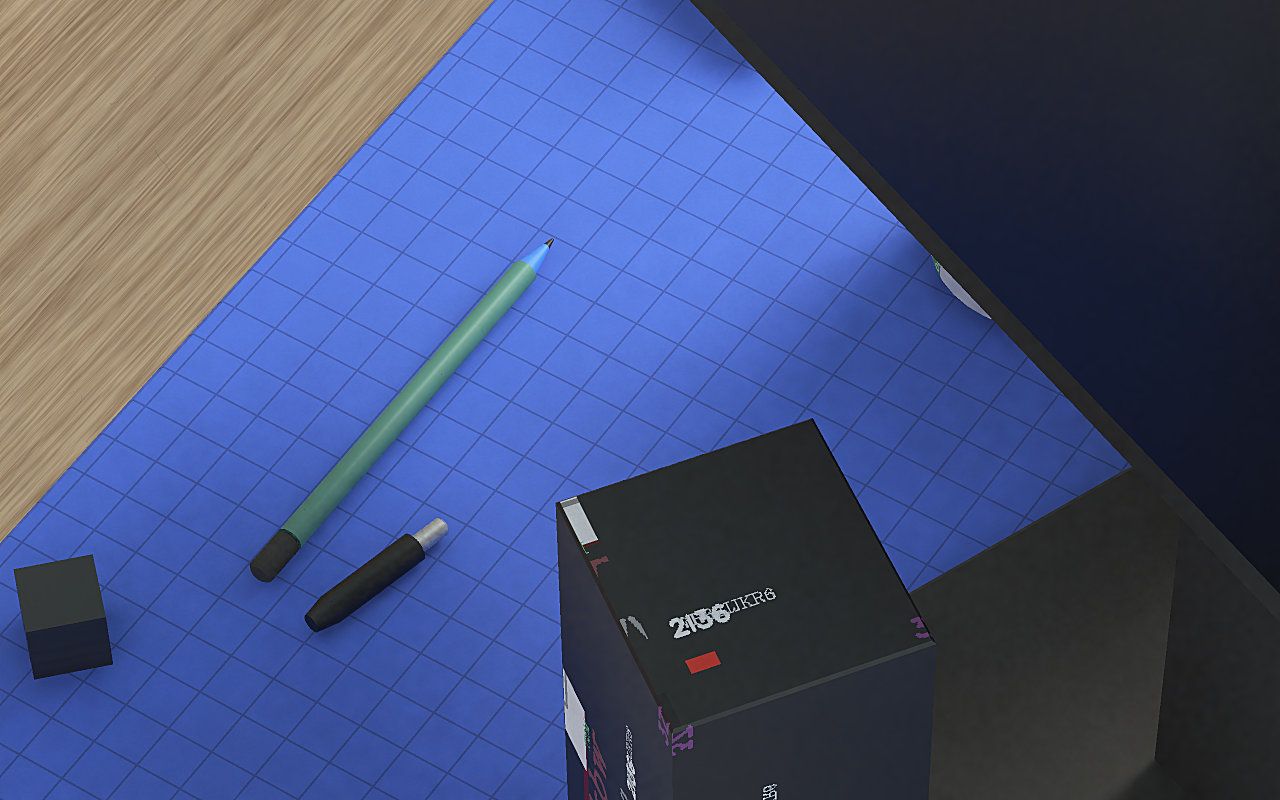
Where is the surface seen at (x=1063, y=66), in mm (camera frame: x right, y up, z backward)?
(99, 78, -1247)

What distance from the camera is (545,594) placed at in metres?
1.461

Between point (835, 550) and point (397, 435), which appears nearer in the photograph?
point (835, 550)

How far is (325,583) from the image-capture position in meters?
1.464

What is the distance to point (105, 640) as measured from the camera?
1.439m

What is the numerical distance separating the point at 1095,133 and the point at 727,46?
350 mm

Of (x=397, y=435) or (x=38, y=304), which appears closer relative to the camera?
(x=397, y=435)

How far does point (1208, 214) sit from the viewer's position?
1.219 metres

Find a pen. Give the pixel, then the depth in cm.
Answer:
[397,416], 149.1 cm

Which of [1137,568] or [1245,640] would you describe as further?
[1137,568]

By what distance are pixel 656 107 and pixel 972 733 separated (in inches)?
9.74

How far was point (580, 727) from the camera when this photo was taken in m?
1.292

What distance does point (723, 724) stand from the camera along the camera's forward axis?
3.948ft

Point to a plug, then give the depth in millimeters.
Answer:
(374, 576), 1455 millimeters

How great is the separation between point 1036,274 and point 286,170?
0.972m

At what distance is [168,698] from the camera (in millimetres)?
1441

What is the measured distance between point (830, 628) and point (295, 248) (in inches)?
14.47

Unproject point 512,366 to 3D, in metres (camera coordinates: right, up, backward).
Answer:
(-0.036, 0.009, -1.511)

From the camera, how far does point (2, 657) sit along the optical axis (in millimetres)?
1450
